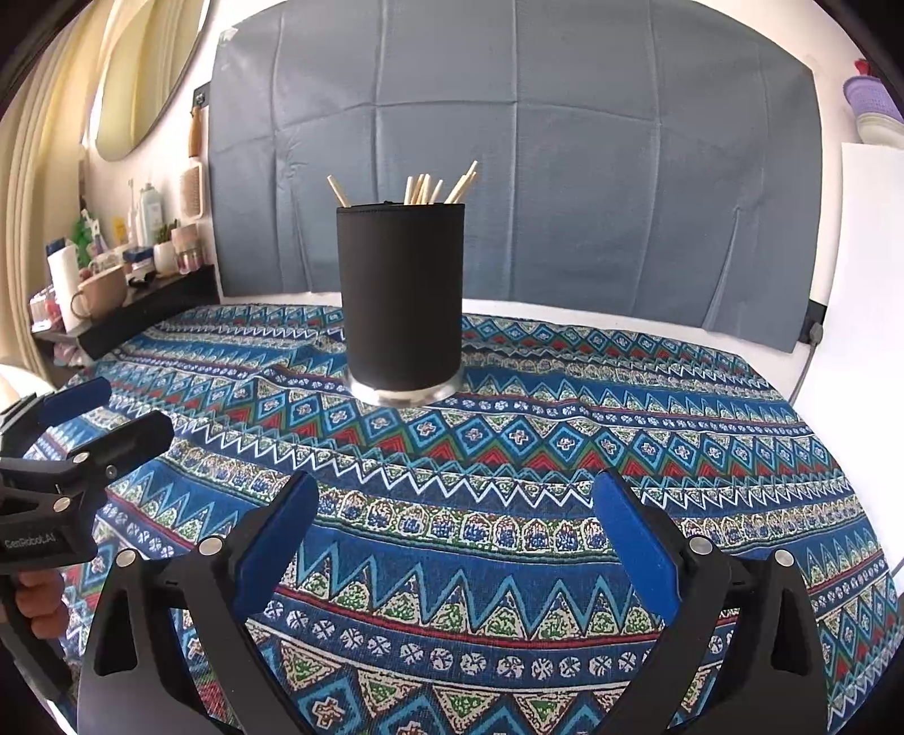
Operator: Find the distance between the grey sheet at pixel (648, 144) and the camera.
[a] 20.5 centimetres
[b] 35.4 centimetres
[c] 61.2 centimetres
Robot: b
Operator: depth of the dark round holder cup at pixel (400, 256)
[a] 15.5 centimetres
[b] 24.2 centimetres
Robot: b
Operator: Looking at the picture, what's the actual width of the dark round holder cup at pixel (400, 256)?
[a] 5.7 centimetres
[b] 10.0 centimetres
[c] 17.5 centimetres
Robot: b
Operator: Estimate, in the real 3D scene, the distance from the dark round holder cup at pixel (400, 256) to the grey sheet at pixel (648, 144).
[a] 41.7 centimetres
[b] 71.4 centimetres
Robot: a
